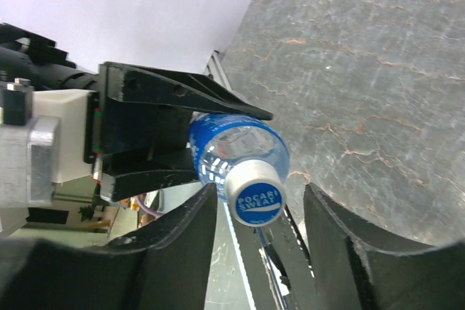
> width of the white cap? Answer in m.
0.029 m
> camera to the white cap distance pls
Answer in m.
0.138 m
